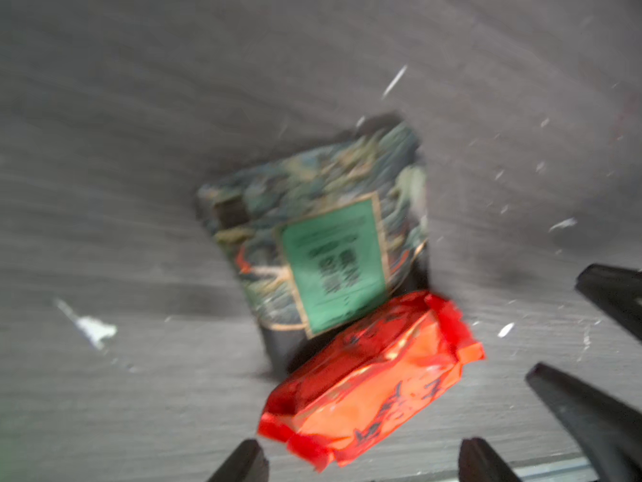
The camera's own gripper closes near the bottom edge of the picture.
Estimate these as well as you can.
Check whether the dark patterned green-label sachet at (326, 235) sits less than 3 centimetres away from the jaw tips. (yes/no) No
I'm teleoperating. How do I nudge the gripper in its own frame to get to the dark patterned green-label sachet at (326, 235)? Left: 1.0 centimetres, up: 5.1 centimetres, forward: 4.3 centimetres
